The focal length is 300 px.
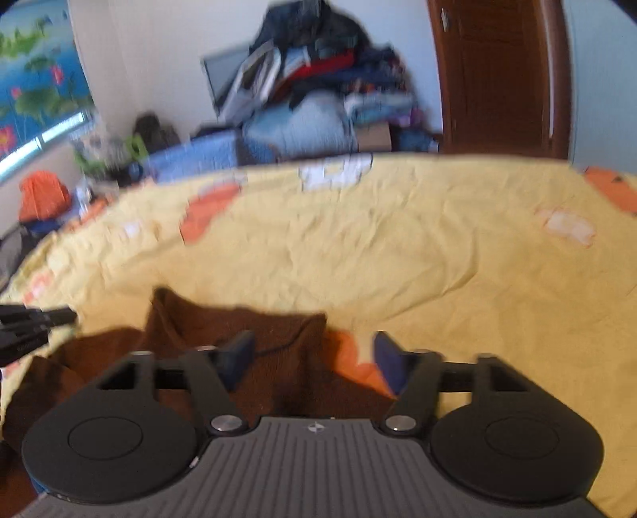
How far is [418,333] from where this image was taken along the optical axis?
176mm

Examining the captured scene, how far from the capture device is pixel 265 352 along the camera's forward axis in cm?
18.8

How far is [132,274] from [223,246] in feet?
0.426

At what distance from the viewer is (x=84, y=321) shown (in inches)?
10.41

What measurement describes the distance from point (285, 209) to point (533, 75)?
225.8cm

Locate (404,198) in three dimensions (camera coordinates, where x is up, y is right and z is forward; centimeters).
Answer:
(7.3, 9.4, 29.6)

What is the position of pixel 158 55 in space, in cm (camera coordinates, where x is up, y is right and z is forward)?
(188.0, -139.2, 184.0)

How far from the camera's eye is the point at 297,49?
131.9cm

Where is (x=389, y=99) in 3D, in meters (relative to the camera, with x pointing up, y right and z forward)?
(0.971, 0.429, 1.477)

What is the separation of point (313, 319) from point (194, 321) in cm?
10.1

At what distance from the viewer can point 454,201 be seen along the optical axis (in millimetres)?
274

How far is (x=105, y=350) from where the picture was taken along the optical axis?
21.6 cm

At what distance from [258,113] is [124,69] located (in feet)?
6.047

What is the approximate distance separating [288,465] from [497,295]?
189 millimetres

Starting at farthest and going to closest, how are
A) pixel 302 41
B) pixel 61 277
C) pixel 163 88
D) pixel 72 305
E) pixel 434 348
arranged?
pixel 163 88, pixel 302 41, pixel 61 277, pixel 72 305, pixel 434 348

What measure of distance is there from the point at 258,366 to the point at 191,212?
1.003 ft

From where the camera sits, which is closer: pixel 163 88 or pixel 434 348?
pixel 434 348

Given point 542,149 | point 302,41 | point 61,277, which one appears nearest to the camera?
point 61,277

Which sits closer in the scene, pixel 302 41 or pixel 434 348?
pixel 434 348

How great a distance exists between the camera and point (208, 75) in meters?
1.936

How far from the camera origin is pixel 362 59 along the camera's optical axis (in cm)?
140.3

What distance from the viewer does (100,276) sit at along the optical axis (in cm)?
33.4

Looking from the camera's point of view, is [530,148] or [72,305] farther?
[530,148]
